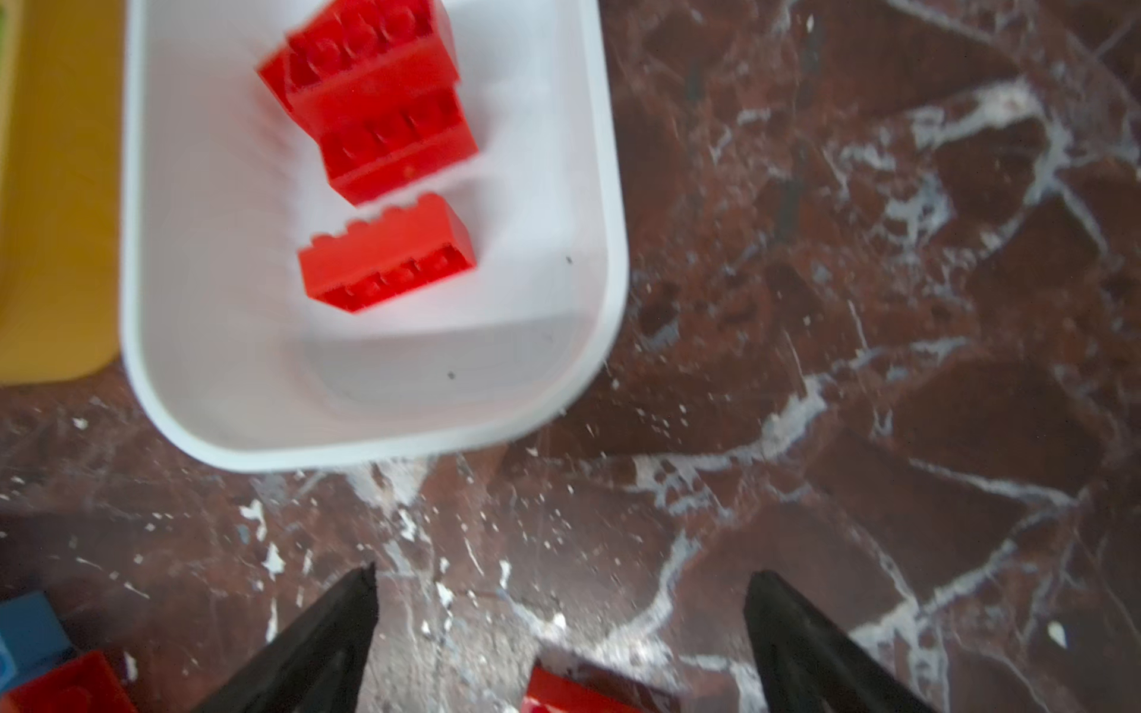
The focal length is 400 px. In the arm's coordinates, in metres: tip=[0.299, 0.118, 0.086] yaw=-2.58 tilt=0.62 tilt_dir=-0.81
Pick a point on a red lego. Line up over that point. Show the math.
Red lego: at (398, 254)
Going straight down, the gripper lands at: (576, 512)
Gap right in the picture ≈ -0.066 m
Gap up in the picture ≈ 0.097 m
Picture right, in the arm's axes = (cos(yaw), sin(yaw)) = (cos(-2.58), sin(-2.58)) = (-0.846, -0.533)
Picture up, in the arm's axes = (-sin(yaw), cos(yaw)) = (0.533, -0.846)
Move = gap right * picture right + gap up * picture up = -0.066 * (-0.846, -0.533) + 0.097 * (0.533, -0.846) = (0.108, -0.047) m
New position = tip + move = (0.299, 0.118) + (0.108, -0.047) = (0.407, 0.071) m
Distance to move = sqrt(0.108^2 + (-0.047)^2) = 0.118 m
Already lined up (within 0.02 m)? 0.118 >= 0.02, so no
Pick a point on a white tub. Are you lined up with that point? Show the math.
White tub: at (271, 382)
Going straight down, the gripper lands at: (576, 512)
Gap right in the picture ≈ -0.123 m
Gap up in the picture ≈ 0.051 m
Picture right, in the arm's axes = (cos(yaw), sin(yaw)) = (cos(-2.58), sin(-2.58)) = (-0.846, -0.533)
Picture up, in the arm's axes = (-sin(yaw), cos(yaw)) = (0.533, -0.846)
Move = gap right * picture right + gap up * picture up = -0.123 * (-0.846, -0.533) + 0.051 * (0.533, -0.846) = (0.131, 0.022) m
New position = tip + move = (0.299, 0.118) + (0.131, 0.022) = (0.430, 0.140) m
Distance to move = sqrt(0.131^2 + 0.022^2) = 0.133 m
Lined up (within 0.02 m)? 0.133 >= 0.02, so no
